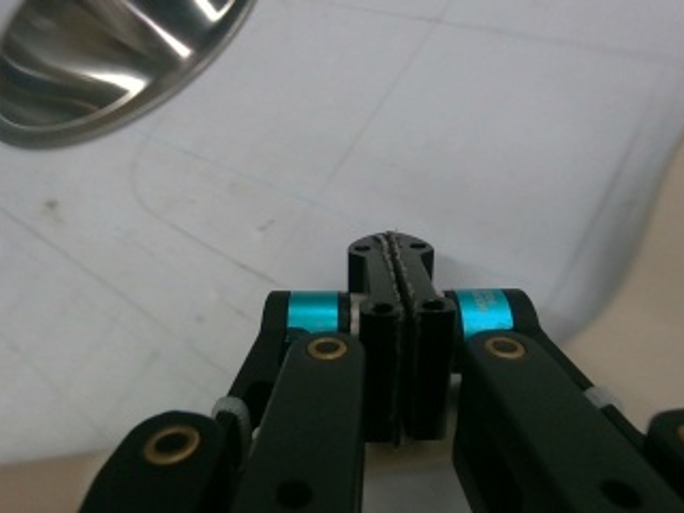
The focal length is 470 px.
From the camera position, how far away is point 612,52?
12.4 centimetres

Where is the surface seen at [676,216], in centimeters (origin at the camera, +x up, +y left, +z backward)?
(0.9, -7.3, -10.1)

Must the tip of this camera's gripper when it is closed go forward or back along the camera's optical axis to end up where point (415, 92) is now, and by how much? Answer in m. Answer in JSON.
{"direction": "forward", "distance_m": 0.025}

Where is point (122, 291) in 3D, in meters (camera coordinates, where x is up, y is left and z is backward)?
(-0.010, 0.065, -0.137)

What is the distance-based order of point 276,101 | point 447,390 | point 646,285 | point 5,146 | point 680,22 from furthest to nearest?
point 5,146 → point 276,101 → point 680,22 → point 646,285 → point 447,390

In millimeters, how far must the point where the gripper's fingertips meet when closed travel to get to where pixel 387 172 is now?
34

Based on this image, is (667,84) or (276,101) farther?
(276,101)

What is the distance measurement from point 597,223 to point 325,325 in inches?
2.68

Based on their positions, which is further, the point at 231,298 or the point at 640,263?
the point at 231,298

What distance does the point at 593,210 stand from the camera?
0.107 meters

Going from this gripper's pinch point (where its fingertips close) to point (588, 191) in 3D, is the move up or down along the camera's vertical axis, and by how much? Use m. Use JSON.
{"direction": "up", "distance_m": 0.022}

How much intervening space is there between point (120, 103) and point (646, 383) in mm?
185

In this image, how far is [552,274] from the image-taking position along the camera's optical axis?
0.338ft

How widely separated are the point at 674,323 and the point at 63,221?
0.581 ft

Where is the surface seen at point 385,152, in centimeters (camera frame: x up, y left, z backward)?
(2.9, -1.2, -13.1)

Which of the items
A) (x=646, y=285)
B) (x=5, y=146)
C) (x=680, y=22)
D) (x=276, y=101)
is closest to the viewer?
(x=646, y=285)

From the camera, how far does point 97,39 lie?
0.187m

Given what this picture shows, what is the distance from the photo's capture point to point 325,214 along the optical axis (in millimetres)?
128

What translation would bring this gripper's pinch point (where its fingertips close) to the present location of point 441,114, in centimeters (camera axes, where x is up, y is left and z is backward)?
(4.6, -2.0, -1.9)

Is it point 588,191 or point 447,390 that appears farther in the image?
point 588,191

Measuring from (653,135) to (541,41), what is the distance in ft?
0.141

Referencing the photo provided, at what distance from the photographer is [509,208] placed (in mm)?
113

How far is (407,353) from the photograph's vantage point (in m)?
0.076

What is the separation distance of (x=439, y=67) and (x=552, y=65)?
31mm

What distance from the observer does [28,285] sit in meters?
0.150

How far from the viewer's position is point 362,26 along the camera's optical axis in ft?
0.519
